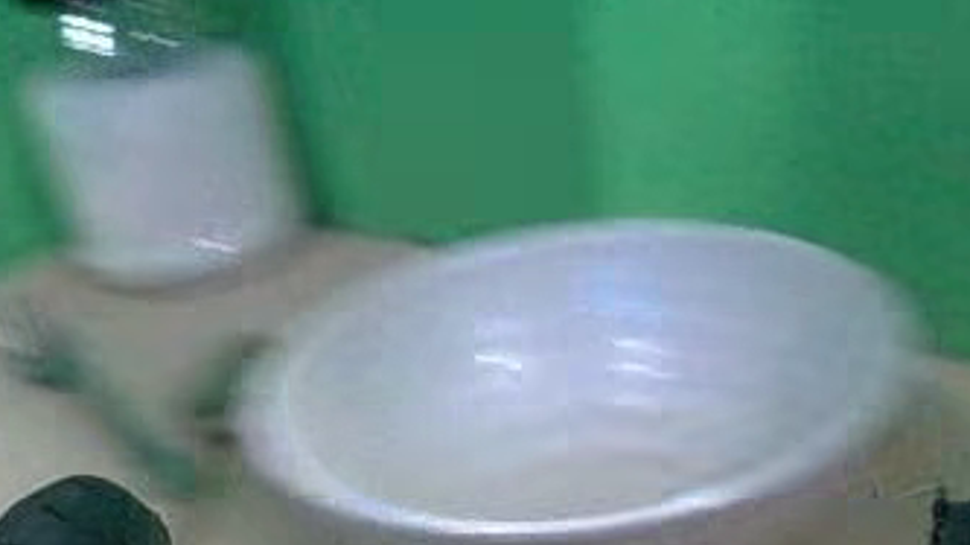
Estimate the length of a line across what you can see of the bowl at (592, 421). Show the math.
Physical size: about 14.4 cm
Opposite edges: (272, 483), (910, 361)
Size in the image = sqrt((910 - 272)^2 + (483 - 361)^2) = 650 px
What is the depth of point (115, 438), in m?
0.411
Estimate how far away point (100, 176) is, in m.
0.509
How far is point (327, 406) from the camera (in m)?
0.314
